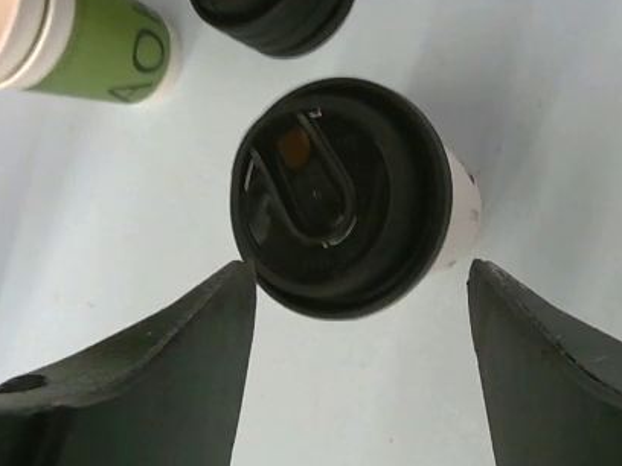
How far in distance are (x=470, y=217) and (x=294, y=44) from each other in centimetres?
14.8

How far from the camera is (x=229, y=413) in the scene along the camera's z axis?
4.94 inches

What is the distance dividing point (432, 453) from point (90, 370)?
26.2cm

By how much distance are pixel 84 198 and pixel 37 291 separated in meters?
0.084

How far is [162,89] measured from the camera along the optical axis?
397 millimetres

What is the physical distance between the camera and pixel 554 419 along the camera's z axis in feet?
0.269

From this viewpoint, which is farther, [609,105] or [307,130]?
[609,105]

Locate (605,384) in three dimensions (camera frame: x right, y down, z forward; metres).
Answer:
(0.036, 0.019, 0.071)

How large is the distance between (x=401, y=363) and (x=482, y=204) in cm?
9.5

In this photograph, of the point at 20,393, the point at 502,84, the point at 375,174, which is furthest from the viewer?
the point at 502,84

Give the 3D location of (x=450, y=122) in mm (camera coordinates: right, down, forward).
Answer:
(73, -58, 306)

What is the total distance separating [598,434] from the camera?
66mm

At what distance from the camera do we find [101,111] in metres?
0.437

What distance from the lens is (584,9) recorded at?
273 millimetres

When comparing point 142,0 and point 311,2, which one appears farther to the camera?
point 142,0

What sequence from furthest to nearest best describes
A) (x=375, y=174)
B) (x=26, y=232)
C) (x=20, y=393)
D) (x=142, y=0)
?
1. (x=26, y=232)
2. (x=142, y=0)
3. (x=375, y=174)
4. (x=20, y=393)

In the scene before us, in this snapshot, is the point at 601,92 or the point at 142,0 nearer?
the point at 601,92

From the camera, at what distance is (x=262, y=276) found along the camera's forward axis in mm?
222

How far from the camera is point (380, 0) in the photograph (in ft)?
1.075

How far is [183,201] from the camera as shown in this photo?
1.300ft

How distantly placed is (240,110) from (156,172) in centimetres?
7.7

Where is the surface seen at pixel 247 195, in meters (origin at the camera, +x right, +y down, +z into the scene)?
(-0.023, -0.014, 0.224)
